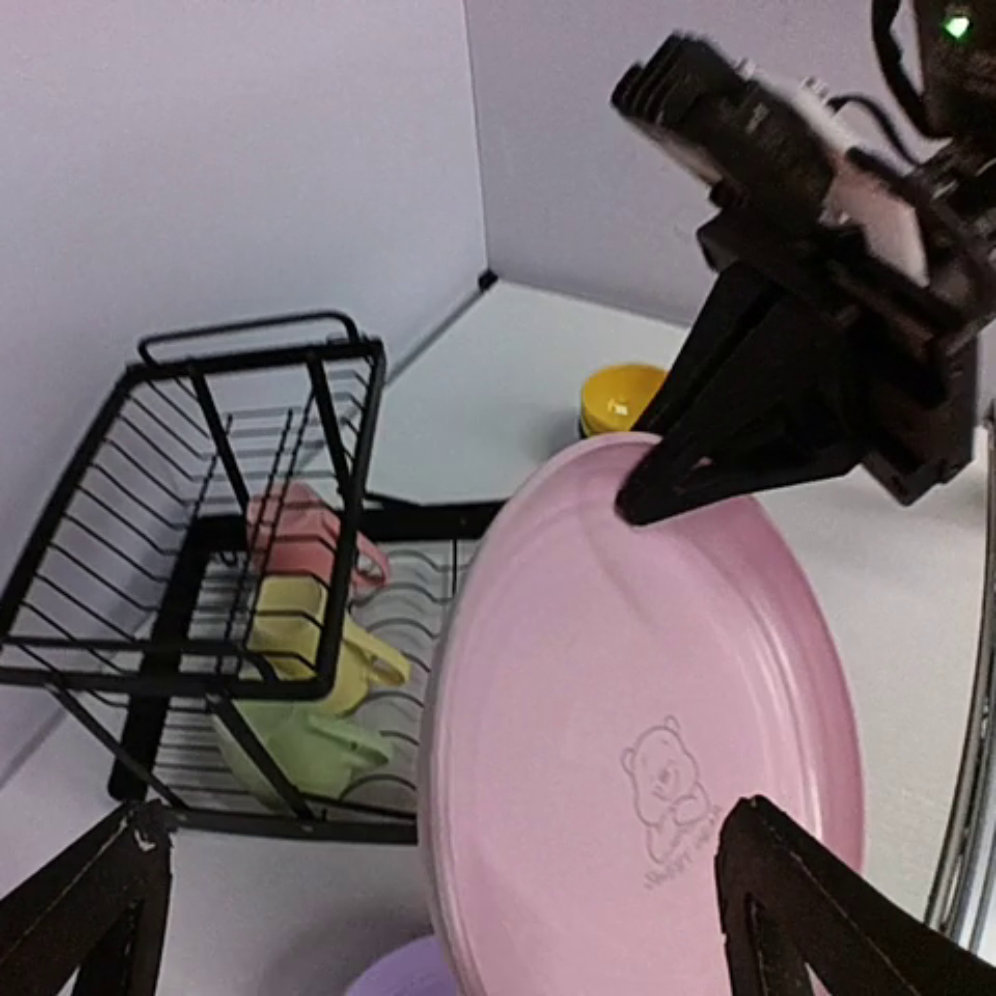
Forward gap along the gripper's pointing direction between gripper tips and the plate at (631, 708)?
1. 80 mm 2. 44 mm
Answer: 1. 80 mm
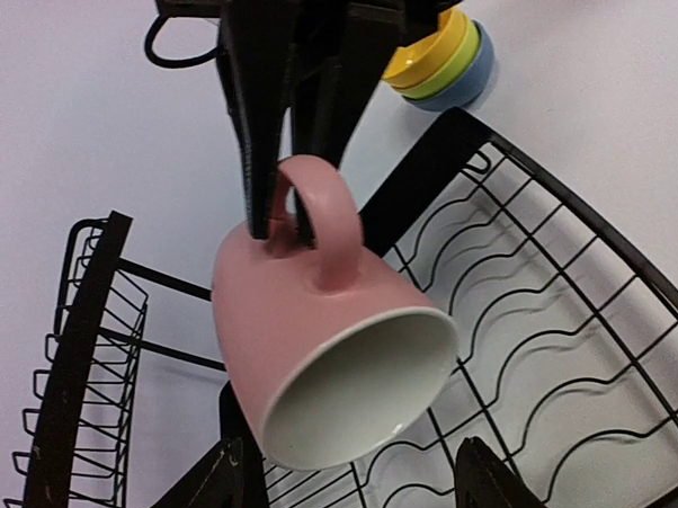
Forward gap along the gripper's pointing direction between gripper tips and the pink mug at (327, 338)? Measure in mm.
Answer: 20 mm
